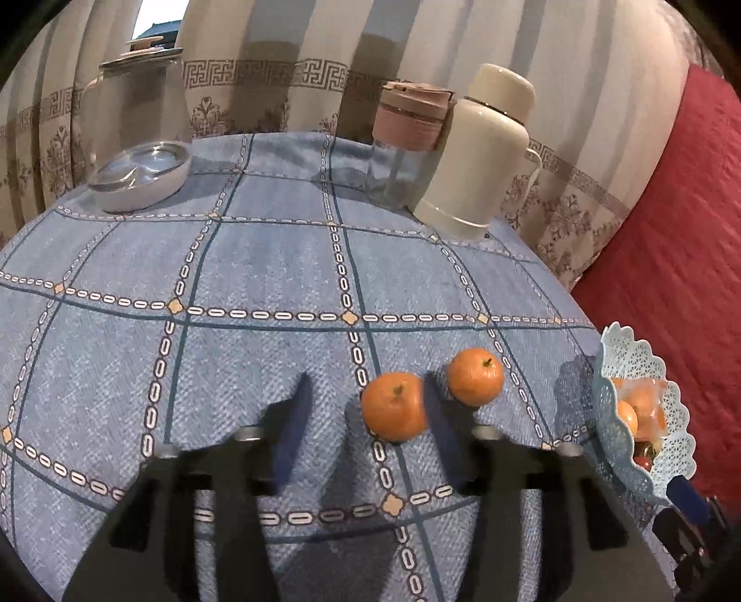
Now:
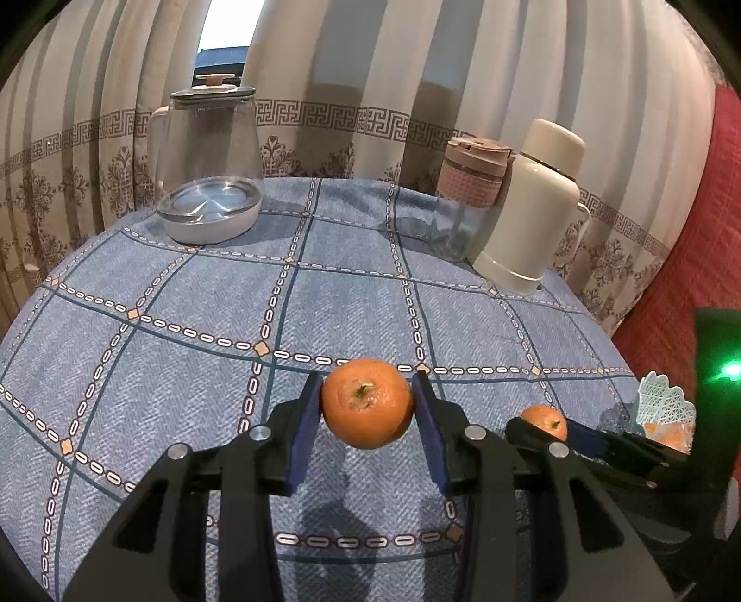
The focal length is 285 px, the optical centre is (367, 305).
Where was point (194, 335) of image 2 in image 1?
[112, 300]
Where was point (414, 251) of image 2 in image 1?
[348, 199]
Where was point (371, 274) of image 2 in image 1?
[298, 223]
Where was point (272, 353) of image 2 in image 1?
[186, 310]
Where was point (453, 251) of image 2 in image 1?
[391, 199]
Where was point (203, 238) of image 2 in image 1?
[131, 205]
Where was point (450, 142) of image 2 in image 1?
[386, 86]
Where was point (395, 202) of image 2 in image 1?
[330, 153]
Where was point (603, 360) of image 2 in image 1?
[560, 310]
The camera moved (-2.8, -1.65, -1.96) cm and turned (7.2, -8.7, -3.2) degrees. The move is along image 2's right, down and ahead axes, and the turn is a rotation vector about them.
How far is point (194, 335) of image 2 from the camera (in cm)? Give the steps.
Match in image 1: (112, 300)
Lens distortion: too large to triangulate
Depth: about 19.5 cm
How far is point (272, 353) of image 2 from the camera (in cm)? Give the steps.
Match in image 1: (186, 310)
Lens distortion: too large to triangulate
Depth: about 20.4 cm
